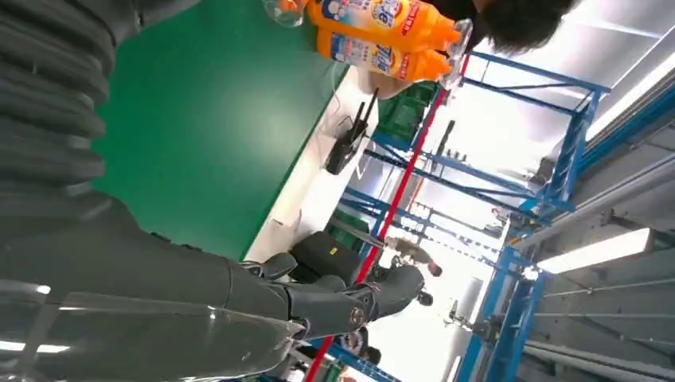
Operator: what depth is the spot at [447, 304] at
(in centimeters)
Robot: 340.7 centimeters
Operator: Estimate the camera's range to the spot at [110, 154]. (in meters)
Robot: 0.366 meters
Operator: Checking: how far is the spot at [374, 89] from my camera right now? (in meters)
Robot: 1.051 meters
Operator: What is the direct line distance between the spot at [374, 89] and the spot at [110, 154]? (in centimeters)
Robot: 82.0 centimeters
